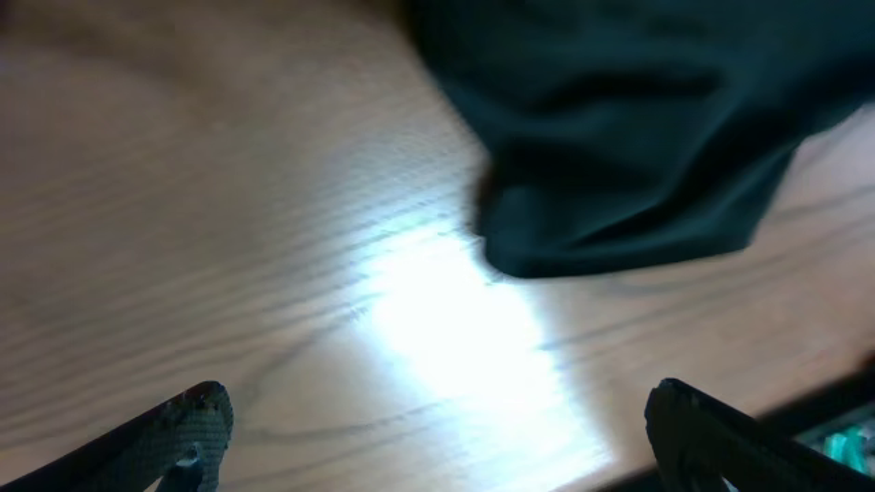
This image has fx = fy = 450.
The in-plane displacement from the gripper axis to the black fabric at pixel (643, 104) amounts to 0.09 m right and 0.04 m up.
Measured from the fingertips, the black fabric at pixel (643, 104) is 0.17 m away.
